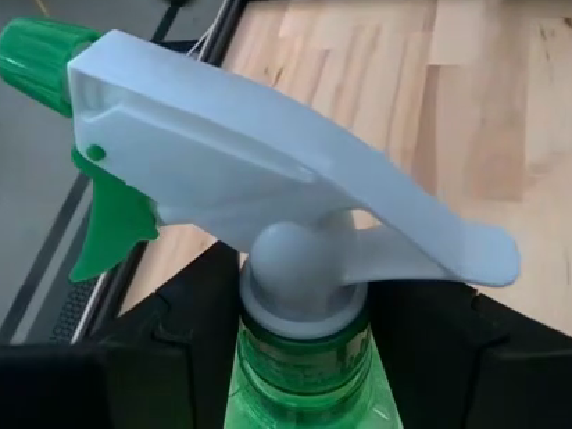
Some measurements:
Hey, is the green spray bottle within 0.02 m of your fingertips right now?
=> No.
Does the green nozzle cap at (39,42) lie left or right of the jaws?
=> Left.
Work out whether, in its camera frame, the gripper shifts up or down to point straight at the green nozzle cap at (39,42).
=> Up.
